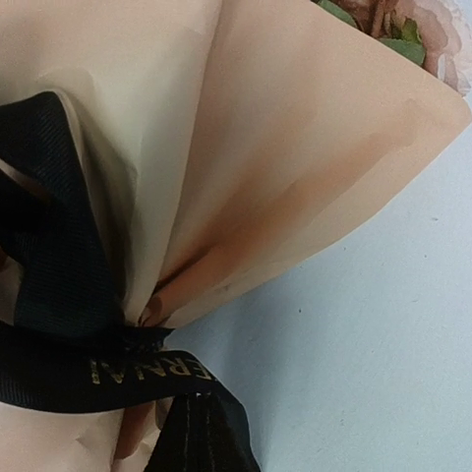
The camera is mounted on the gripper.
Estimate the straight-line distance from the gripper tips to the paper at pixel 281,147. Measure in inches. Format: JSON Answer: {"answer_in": 3.6}
